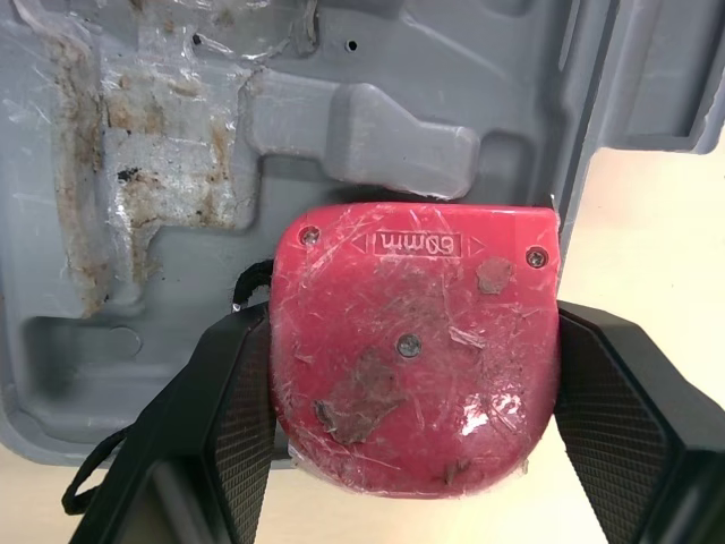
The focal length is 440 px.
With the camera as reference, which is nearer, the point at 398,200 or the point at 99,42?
the point at 99,42

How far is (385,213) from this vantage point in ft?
0.285

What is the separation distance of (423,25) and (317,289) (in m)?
0.062

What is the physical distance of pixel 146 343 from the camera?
0.106 m

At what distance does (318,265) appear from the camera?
0.086 m

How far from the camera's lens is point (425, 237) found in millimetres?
86

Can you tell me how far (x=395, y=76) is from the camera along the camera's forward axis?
9.8 centimetres

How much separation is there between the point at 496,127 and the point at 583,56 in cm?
2.2

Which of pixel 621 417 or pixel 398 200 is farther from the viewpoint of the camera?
pixel 398 200

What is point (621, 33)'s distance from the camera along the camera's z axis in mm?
89

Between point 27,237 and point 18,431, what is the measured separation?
4.1 centimetres

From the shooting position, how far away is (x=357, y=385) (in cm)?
8.4

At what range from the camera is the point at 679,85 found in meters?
0.085

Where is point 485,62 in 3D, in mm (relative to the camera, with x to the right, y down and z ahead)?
(28, -48, 101)

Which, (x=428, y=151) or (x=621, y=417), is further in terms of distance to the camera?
(x=428, y=151)

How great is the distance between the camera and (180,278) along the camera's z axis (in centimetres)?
10.3

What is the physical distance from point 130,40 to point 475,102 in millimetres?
73

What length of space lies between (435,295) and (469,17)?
6.2cm

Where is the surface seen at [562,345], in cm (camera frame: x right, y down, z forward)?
(4.0, 1.5, 8.8)

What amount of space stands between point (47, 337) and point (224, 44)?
0.073 meters

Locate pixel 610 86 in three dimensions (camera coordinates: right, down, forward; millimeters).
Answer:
(51, -39, 92)
